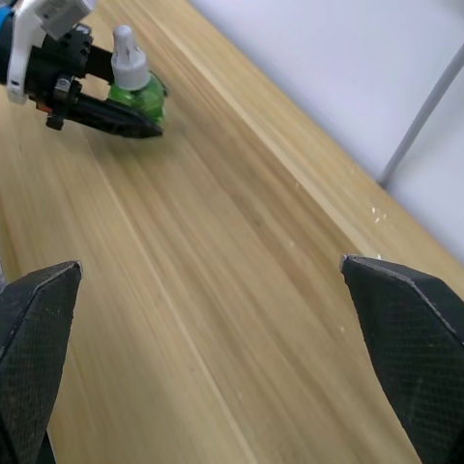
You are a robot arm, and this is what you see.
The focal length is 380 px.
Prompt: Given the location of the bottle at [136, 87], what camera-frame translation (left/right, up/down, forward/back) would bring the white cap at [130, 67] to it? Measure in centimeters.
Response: Right by 0.4 cm, down by 1.2 cm, forward by 1.3 cm.

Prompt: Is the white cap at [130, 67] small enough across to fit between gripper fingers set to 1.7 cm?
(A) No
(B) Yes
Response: (A) No

